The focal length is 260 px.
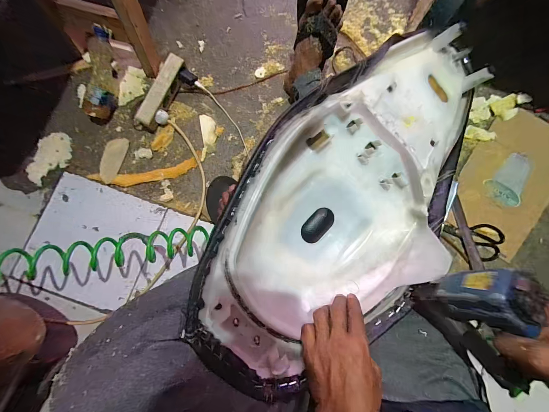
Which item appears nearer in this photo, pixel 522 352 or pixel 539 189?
pixel 522 352

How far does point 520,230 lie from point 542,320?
1.898 feet

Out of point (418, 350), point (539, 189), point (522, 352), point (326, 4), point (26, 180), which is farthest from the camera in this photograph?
point (539, 189)

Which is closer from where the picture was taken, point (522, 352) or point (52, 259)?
point (522, 352)

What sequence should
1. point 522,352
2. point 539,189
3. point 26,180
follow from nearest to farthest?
1. point 522,352
2. point 26,180
3. point 539,189

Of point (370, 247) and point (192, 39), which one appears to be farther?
point (192, 39)

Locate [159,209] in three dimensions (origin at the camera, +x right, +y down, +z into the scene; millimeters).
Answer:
(-299, 9, 663)

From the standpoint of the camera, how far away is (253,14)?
29.18 inches

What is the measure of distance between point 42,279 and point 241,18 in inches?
33.73

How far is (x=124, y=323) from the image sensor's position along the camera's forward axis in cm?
24.4

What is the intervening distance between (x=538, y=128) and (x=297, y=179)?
0.756 metres

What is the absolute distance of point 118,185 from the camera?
0.660 meters

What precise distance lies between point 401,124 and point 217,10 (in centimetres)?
63.7

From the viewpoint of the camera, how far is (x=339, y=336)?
31.8 centimetres

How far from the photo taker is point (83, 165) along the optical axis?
0.669 m

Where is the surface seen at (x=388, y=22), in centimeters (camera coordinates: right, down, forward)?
(33.5, -53.9, 75.1)

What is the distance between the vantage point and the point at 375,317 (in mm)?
374

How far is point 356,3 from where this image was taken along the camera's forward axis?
29.95 inches

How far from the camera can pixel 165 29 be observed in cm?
71.4

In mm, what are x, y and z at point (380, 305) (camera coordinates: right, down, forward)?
(159, 149, 383)

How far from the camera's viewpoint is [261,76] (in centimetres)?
71.9

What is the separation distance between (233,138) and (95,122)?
362mm

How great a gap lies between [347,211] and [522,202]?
1.943 feet
